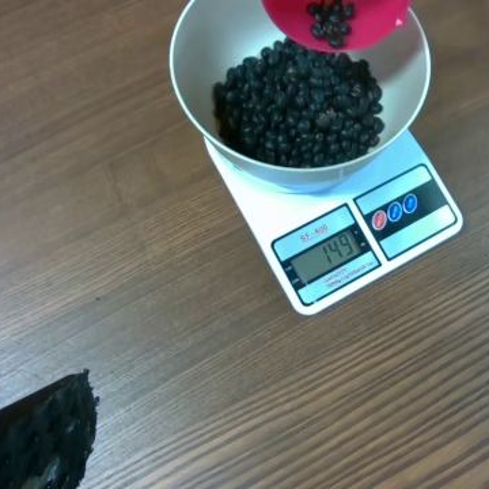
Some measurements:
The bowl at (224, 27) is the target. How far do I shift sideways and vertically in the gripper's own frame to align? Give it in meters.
0.062 left / 0.074 up

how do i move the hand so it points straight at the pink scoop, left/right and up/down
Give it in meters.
0.035 right / 0.071 up

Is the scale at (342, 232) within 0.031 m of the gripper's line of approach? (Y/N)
N

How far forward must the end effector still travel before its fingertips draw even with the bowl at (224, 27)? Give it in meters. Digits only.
0.285

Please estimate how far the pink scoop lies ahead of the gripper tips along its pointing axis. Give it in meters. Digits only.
0.218

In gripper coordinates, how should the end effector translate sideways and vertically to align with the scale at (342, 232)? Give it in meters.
0.025 right / 0.067 down

